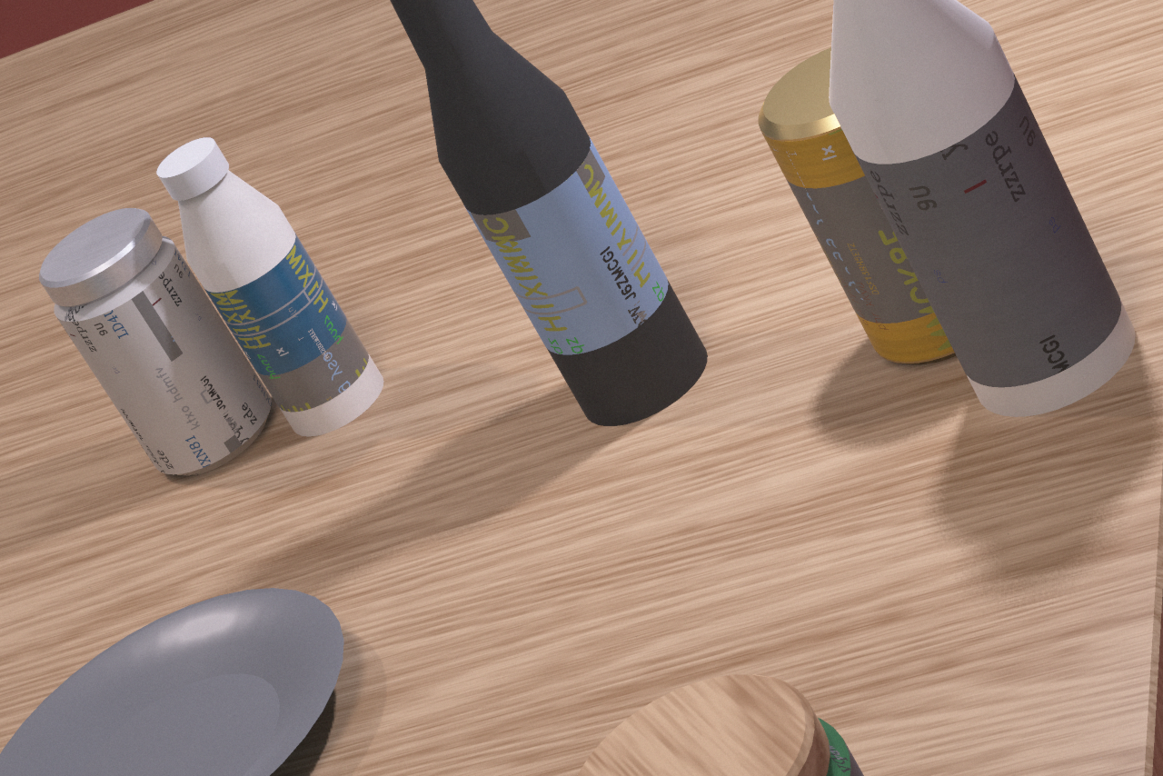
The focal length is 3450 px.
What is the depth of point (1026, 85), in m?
1.558
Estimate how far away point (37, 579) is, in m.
1.618
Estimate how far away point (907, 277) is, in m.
1.377
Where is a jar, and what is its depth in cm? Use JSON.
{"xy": [155, 343], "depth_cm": 158.5}
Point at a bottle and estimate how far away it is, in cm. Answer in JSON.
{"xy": [270, 293], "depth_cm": 156.4}
